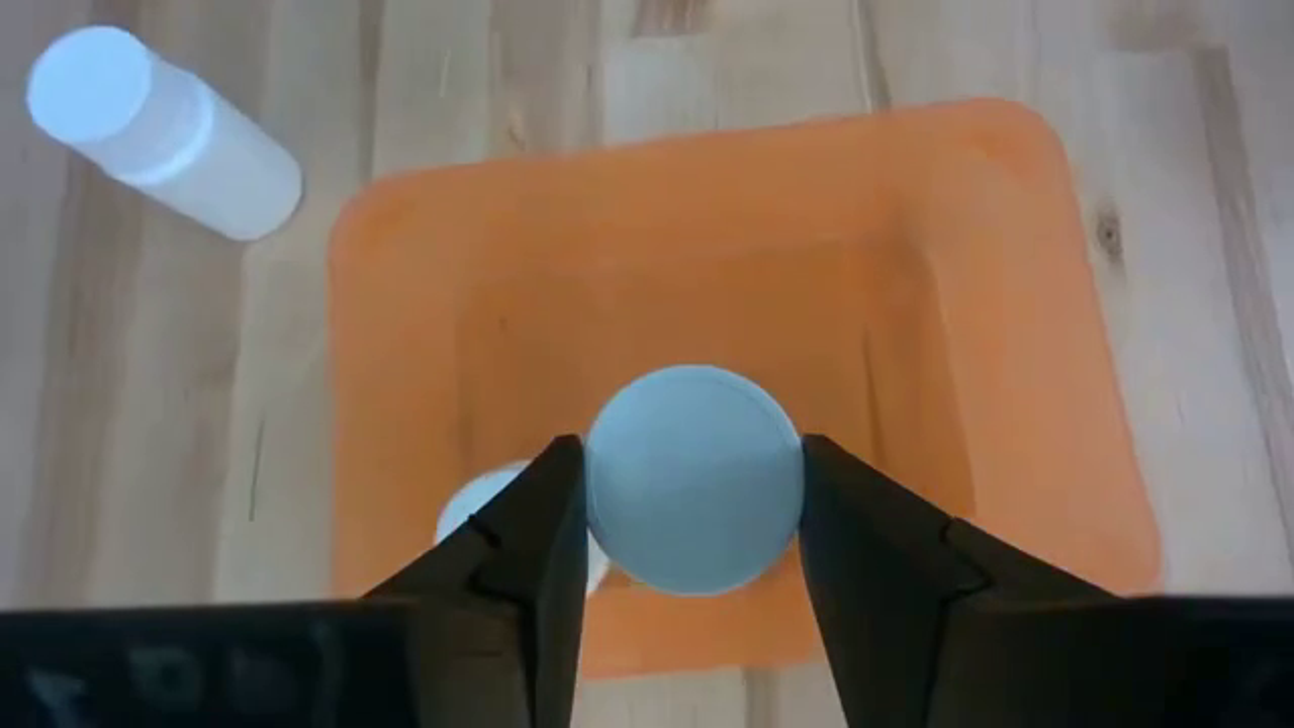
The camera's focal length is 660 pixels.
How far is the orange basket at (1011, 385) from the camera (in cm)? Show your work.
True span ≈ 26.4 cm
Opposite edges: (332, 347), (1106, 345)
Apparent span = √((1106 - 332)² + (347 - 345)²) = 774 px
Depth = focal length × true span / apparent span = 660 × 26.4 / 774 = 22.5 cm
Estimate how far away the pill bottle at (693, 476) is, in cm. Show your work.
True span ≈ 3.7 cm
Opposite edges: (693, 365), (693, 595)
Apparent span = 595 - 365 = 230 px
Depth = focal length × true span / apparent span = 660 × 3.7 / 230 = 10.6 cm
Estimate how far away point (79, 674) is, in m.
0.04
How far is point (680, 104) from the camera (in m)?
0.24
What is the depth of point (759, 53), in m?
0.24
